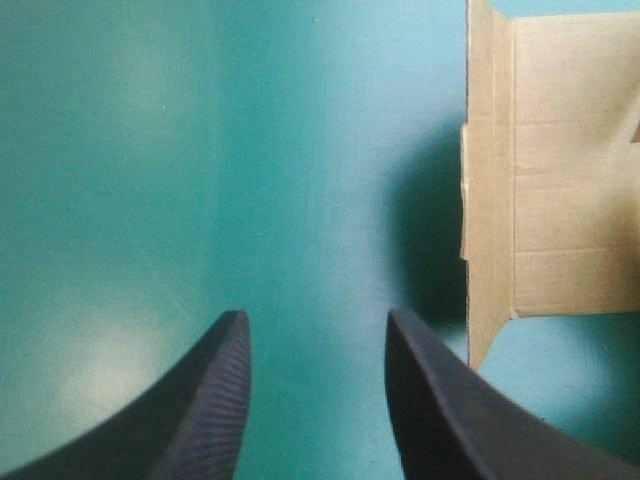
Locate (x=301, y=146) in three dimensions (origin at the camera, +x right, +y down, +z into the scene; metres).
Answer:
(-0.010, -0.046, 0.333)

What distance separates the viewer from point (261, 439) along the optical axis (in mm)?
292

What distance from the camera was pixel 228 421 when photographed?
0.095 metres

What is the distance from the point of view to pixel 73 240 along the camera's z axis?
0.319m

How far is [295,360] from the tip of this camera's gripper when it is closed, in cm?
19.1

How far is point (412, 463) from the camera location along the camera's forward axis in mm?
96

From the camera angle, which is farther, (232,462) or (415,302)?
(415,302)

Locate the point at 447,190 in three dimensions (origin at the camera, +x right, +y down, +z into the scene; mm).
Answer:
(86, -16, 324)

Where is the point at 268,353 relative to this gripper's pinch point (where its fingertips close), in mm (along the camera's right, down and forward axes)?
(-31, 53, 183)

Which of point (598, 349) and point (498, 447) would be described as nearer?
point (498, 447)

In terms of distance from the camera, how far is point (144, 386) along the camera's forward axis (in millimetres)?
299

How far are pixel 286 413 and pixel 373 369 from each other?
58 mm

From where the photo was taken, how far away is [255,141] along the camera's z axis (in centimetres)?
33.4

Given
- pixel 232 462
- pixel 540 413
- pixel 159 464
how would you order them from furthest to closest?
pixel 540 413 > pixel 232 462 > pixel 159 464

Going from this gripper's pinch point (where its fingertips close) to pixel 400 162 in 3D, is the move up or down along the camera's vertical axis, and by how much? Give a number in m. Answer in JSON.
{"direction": "up", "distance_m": 0.067}

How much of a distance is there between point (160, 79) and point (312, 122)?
0.110 m

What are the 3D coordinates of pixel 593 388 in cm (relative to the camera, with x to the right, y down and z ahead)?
(16.3, 10.2, 29.4)

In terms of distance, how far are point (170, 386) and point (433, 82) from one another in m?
0.304

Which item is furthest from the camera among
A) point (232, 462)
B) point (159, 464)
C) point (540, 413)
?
point (540, 413)

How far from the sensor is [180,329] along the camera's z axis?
306 millimetres

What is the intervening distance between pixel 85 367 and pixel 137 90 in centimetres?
18.4

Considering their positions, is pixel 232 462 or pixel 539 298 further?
pixel 539 298

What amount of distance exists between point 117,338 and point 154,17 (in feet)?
0.728

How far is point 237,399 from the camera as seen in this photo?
0.103 meters

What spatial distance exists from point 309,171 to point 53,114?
178 millimetres

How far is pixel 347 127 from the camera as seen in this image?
335mm

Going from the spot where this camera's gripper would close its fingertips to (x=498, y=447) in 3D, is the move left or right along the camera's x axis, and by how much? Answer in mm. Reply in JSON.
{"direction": "right", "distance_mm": 22}
